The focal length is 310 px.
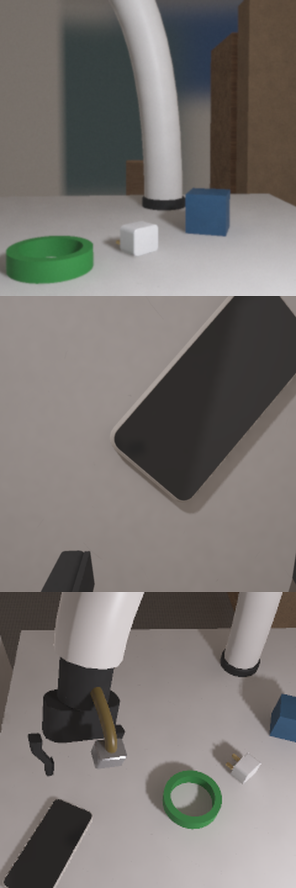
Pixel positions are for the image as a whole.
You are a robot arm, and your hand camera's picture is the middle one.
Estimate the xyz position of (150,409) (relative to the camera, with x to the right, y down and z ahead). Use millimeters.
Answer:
(2, -23, 203)

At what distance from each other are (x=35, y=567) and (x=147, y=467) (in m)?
0.100

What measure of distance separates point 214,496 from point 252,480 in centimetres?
3.4

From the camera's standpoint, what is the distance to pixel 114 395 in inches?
8.03

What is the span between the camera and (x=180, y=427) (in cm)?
21.0

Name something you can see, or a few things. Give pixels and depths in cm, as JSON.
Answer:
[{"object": "phone", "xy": [213, 393], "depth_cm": 21.2}]

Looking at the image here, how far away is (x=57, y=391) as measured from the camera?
7.68 inches

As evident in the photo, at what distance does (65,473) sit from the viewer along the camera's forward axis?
0.203 meters

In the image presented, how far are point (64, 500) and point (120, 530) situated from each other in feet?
0.147

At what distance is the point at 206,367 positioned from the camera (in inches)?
8.19

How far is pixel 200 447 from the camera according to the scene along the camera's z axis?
0.215 metres

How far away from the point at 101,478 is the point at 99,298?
11.5 centimetres

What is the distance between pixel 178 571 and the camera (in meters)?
0.234

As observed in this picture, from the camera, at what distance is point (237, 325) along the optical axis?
20.9 cm

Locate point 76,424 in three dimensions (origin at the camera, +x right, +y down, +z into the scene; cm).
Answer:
(-4.7, -1.3, 20.1)
